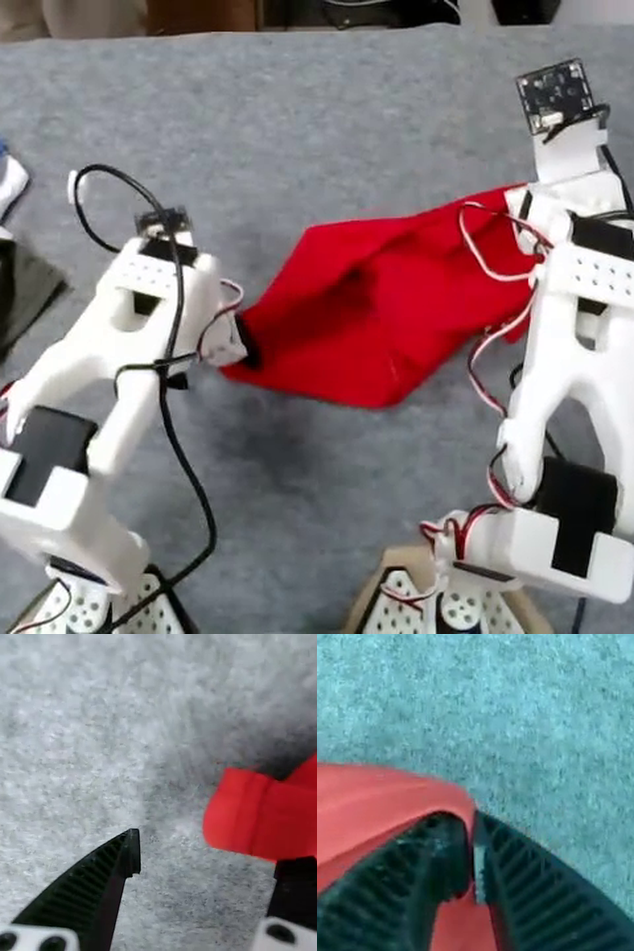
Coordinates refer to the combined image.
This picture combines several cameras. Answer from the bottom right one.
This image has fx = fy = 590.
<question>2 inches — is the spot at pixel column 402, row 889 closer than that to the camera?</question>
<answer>No</answer>
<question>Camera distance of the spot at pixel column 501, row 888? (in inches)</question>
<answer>4.4 inches</answer>
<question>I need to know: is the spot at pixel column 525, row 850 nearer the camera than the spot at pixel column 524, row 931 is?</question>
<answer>No</answer>
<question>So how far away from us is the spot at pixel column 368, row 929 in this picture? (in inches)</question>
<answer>3.9 inches</answer>
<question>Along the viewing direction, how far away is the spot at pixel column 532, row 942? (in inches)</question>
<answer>3.8 inches</answer>
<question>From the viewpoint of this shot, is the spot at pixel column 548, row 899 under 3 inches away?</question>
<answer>No</answer>
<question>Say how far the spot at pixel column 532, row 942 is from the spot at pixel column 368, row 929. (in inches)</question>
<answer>1.1 inches</answer>
